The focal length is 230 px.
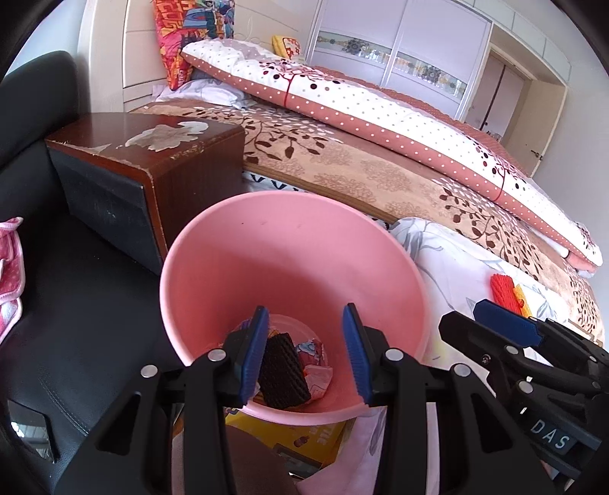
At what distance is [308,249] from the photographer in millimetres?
293

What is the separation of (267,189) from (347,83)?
0.362 m

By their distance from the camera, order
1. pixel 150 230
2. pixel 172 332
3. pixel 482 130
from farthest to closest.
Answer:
pixel 482 130
pixel 150 230
pixel 172 332

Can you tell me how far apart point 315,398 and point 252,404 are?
18.7cm

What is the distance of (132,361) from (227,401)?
270mm

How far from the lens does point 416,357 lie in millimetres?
143

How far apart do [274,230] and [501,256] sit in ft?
1.408

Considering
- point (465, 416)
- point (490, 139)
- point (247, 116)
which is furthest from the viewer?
point (490, 139)

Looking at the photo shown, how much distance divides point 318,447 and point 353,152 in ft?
1.721

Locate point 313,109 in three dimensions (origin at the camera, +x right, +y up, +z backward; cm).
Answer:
(1.8, 33.9, -48.7)

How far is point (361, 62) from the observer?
1.767 m

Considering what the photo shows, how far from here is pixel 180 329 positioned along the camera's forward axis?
13.0 cm

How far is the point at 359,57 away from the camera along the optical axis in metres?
1.735

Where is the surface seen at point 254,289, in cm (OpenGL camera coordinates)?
(-7.2, -5.3, -32.1)

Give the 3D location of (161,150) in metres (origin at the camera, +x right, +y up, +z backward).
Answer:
(-0.159, 0.111, -0.206)

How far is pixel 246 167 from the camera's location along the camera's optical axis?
1.207ft

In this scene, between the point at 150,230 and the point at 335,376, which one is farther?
the point at 335,376

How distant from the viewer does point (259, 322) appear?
10.0cm

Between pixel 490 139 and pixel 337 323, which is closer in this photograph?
pixel 337 323

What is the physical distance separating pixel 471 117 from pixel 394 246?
361.8 centimetres

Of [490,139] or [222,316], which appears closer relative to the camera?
[222,316]

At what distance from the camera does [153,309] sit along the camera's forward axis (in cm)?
27.4

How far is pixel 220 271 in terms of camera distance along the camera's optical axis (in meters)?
0.242
